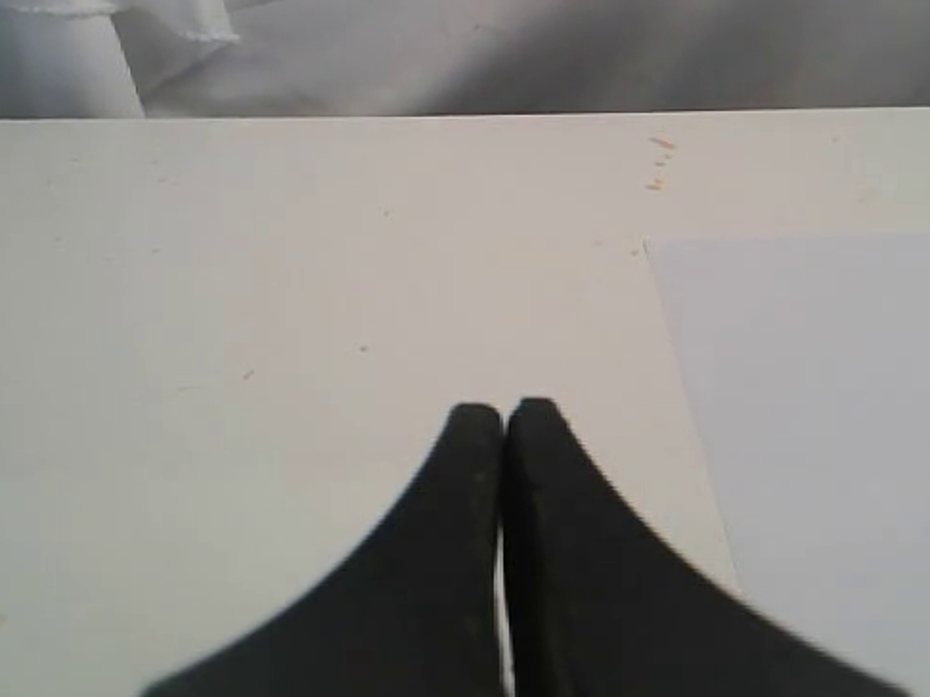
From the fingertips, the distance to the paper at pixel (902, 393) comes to 37cm.
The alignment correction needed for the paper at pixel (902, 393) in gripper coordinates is 18cm to the right and 14cm down.
